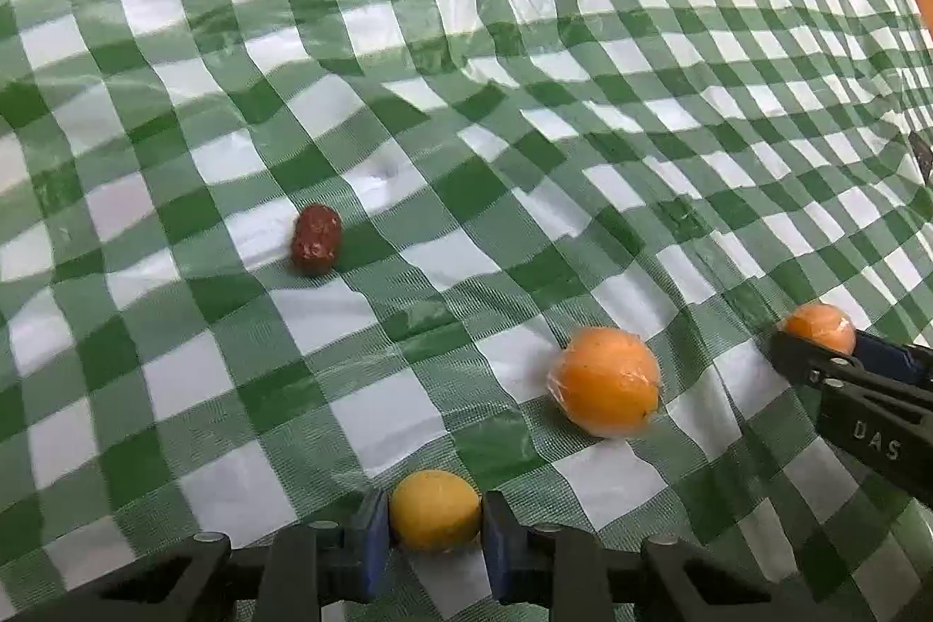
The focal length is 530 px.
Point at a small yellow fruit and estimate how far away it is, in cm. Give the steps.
Pixel: (434, 517)
Edge pixels: (434, 468), (434, 553)
Size in pixels = 553 - 468 = 85 px
Actual size ≈ 2.4 cm
Depth = focal length * actual size / size in pixels = 530 * 2.4 / 85 = 15.0 cm
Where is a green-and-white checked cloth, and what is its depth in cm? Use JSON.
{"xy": [383, 114], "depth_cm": 24.8}
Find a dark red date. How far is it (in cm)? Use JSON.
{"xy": [316, 238], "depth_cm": 21.0}
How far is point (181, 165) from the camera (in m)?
0.231
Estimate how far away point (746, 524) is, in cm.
17.0
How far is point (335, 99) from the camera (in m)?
0.250
